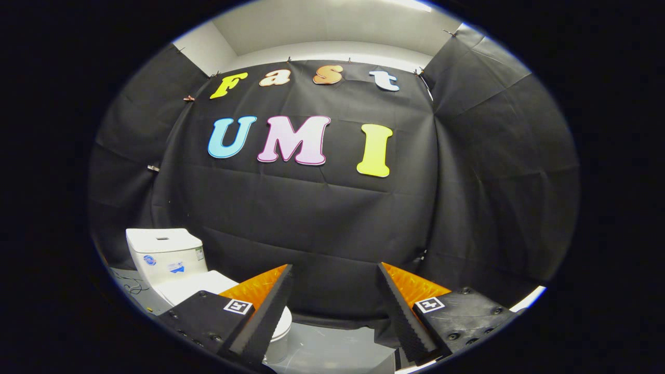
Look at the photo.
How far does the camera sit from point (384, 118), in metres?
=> 0.818 metres
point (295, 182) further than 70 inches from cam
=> no
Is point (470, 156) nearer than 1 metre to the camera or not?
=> yes
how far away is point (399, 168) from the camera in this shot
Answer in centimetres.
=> 76.9 centimetres
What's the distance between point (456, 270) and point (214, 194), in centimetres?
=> 127.5 centimetres
